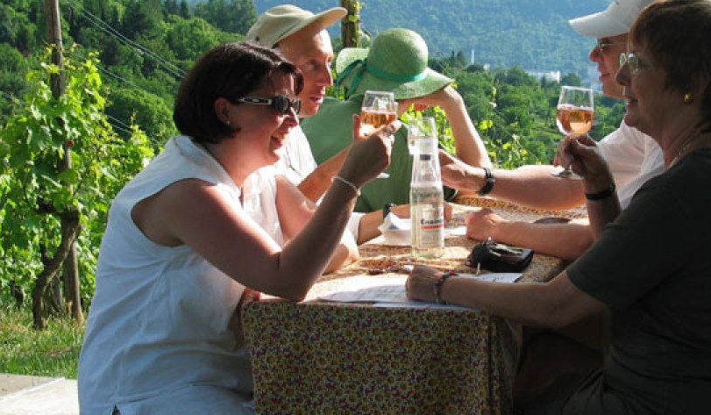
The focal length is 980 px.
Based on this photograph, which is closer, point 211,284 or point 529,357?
point 211,284

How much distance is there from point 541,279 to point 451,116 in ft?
5.78

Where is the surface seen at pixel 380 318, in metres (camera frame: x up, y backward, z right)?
(-0.24, -2.14, 0.06)

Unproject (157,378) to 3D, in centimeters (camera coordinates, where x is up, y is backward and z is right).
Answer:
(-41, -238, -47)

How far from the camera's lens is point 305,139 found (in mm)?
3859

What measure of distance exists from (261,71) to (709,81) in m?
1.09

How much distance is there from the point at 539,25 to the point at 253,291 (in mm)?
18547

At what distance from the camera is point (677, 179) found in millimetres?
1876

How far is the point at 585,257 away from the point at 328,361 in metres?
0.62

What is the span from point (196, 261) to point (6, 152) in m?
5.19

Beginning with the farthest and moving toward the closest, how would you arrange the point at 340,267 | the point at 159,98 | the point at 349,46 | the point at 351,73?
the point at 159,98, the point at 349,46, the point at 351,73, the point at 340,267

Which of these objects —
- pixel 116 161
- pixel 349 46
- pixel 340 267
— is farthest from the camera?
pixel 116 161

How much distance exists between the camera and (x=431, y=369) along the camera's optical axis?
6.95 feet

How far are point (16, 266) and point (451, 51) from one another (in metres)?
8.13

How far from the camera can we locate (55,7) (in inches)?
306

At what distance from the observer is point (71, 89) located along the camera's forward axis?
747 cm

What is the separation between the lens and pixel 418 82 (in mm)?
4051

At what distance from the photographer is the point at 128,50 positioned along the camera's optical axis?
2500cm

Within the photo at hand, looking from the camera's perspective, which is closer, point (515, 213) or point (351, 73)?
point (515, 213)

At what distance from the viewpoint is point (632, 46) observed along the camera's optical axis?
6.78 ft

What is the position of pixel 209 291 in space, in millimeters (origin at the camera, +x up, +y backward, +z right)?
(-201, -2368, -347)

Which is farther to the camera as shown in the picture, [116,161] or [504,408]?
[116,161]

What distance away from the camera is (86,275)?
32.6 ft
